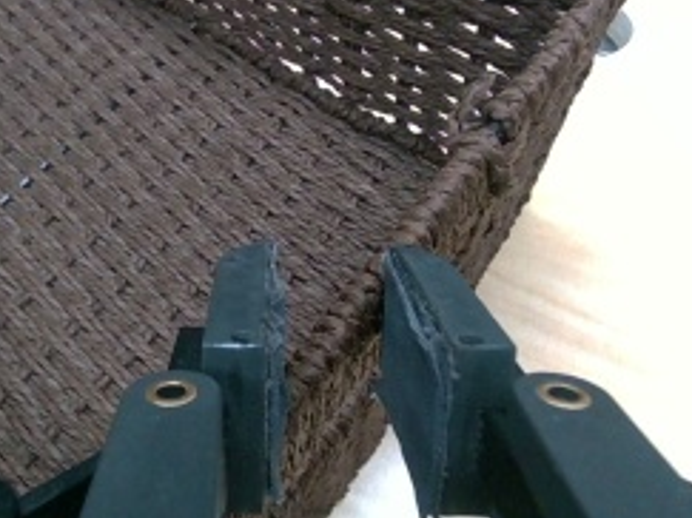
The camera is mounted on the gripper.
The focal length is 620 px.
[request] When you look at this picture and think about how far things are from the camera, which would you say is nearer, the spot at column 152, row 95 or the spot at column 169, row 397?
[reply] spot at column 169, row 397
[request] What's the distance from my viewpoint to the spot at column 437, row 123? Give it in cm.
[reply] 25.2
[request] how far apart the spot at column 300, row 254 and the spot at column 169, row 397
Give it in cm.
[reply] 17.2
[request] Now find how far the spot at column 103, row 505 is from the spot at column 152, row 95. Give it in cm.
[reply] 25.4
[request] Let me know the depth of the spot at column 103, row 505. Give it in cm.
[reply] 5.2
